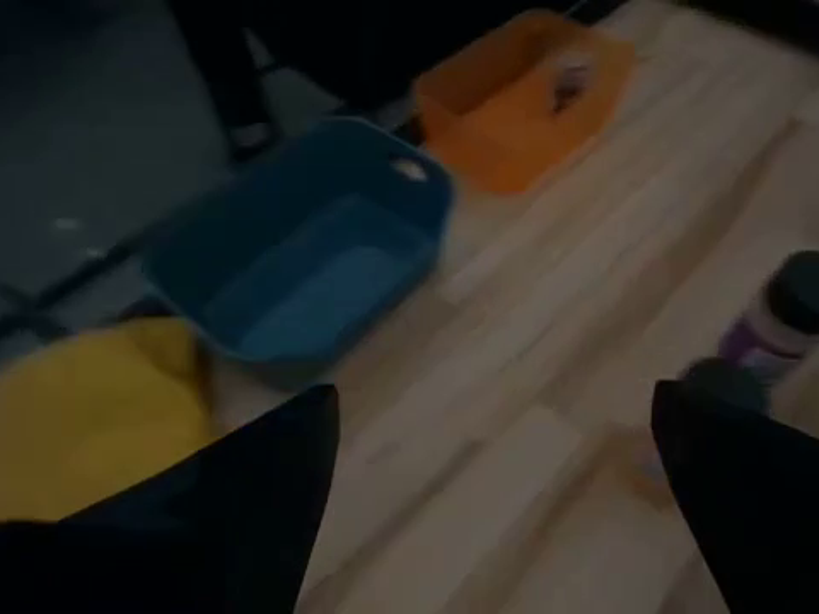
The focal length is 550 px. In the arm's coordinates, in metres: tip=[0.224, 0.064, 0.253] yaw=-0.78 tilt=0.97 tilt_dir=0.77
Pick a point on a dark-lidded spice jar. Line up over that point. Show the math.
Dark-lidded spice jar: pixel (809, 297)
Going straight down, the gripper lands at: (455, 607)
Error right in the image: about 0.194 m
Error up in the image: about 0.134 m
Image right, in the arm's axes = (cos(yaw), sin(yaw)) = (cos(-0.78), sin(-0.78)) = (0.711, -0.703)
Image up, in the arm's axes = (-sin(yaw), cos(yaw)) = (0.703, 0.711)
Move = error right * image right + error up * image up = 0.194 * (0.711, -0.703) + 0.134 * (0.703, 0.711) = (0.232, -0.041) m
New position = tip + move = (0.224, 0.064) + (0.232, -0.041) = (0.456, 0.023) m
Distance to move = sqrt(0.232^2 + (-0.041)^2) = 0.236 m
Already lined up (within 0.02 m)? 0.236 >= 0.02, so no
